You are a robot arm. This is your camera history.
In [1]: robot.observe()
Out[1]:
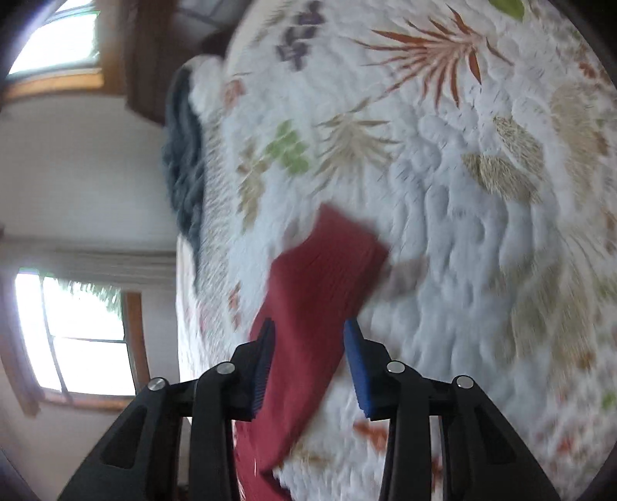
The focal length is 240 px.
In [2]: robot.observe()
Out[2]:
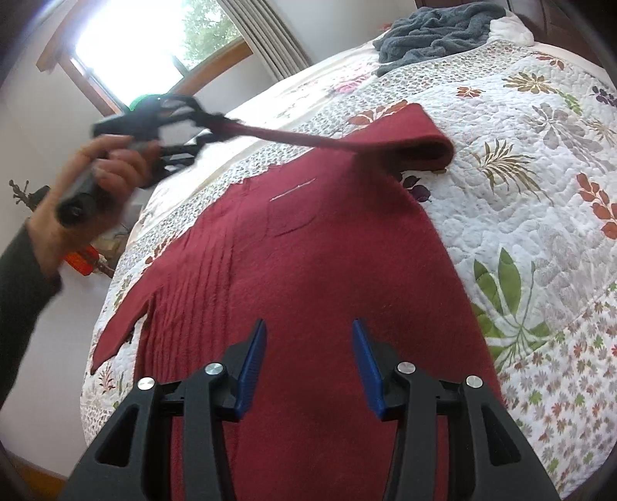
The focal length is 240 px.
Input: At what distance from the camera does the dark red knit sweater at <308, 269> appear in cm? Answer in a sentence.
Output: From where the picture was taken, the dark red knit sweater at <308, 269> is about 24.0 cm away.
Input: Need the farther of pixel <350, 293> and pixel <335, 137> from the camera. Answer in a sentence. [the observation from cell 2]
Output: Of pixel <350, 293> and pixel <335, 137>, the camera is farther from pixel <335, 137>.
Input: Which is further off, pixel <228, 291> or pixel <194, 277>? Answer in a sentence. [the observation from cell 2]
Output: From the camera's viewpoint, the farther of pixel <228, 291> and pixel <194, 277> is pixel <194, 277>.
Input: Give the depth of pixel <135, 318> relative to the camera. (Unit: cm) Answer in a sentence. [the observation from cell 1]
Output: In camera coordinates, pixel <135, 318> has a depth of 157.5 cm.
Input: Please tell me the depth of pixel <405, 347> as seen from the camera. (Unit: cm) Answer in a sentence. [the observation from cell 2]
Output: Pixel <405, 347> has a depth from the camera of 15.6 cm.
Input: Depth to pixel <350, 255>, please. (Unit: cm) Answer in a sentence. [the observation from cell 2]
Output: The range from the camera to pixel <350, 255> is 22.5 cm.
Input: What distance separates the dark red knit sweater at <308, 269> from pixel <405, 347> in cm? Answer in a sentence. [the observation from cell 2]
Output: The real-world distance between the dark red knit sweater at <308, 269> and pixel <405, 347> is approximately 12.3 cm.
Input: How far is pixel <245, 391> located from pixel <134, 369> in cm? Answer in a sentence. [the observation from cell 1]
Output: The 3D distance between pixel <245, 391> and pixel <134, 369> comes to 240.5 cm.
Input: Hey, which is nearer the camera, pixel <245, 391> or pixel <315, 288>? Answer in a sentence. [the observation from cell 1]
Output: In the depth comparison of pixel <245, 391> and pixel <315, 288>, the closer one is pixel <245, 391>.
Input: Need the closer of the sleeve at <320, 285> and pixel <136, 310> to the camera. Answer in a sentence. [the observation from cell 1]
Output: When the sleeve at <320, 285> and pixel <136, 310> are compared by distance to the camera, the closer is the sleeve at <320, 285>.
